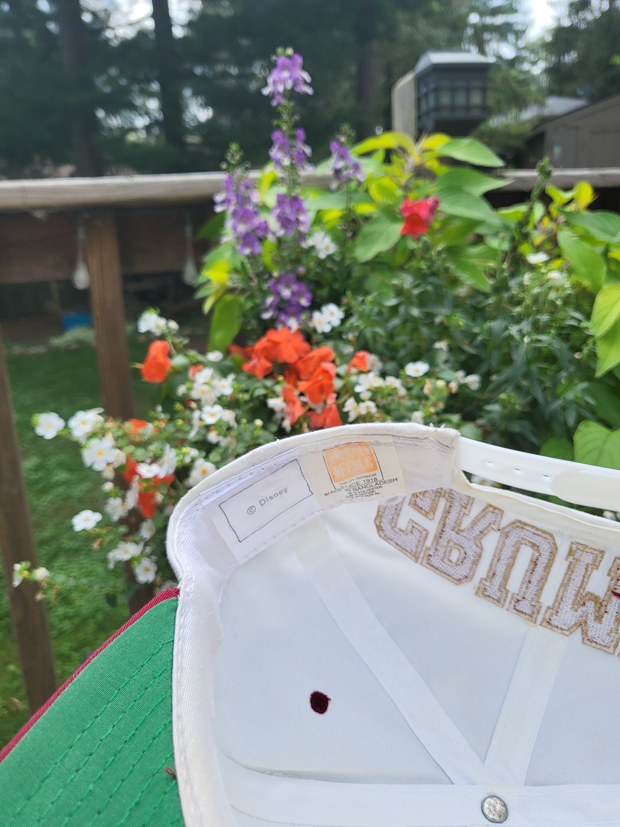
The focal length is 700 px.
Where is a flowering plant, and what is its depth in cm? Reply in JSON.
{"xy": [226, 427], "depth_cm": 54.9}
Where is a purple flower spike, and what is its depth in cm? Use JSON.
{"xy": [242, 213], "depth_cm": 62.2}
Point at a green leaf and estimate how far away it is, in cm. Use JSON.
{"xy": [470, 181], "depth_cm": 67.8}
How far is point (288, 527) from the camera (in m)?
0.378
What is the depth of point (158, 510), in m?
0.561
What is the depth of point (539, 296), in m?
0.547
